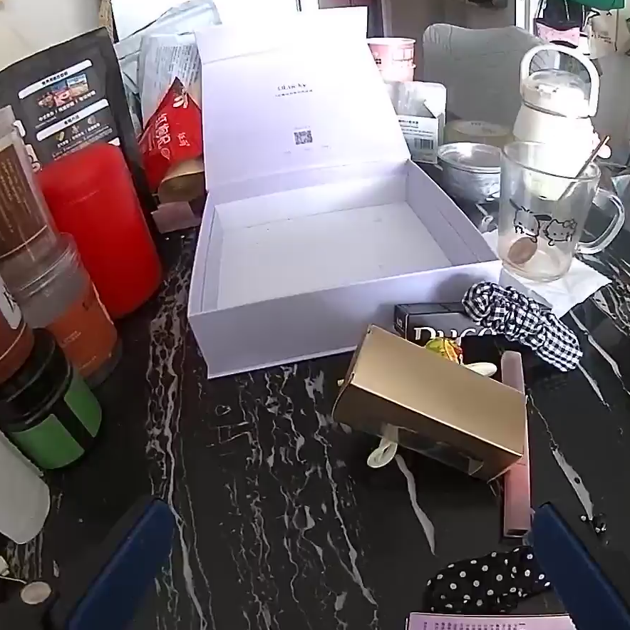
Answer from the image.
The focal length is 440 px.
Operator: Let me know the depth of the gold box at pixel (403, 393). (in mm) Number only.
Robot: 213
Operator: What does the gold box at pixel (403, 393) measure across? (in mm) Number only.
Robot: 51
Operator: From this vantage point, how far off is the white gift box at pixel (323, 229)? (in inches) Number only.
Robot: 17.2
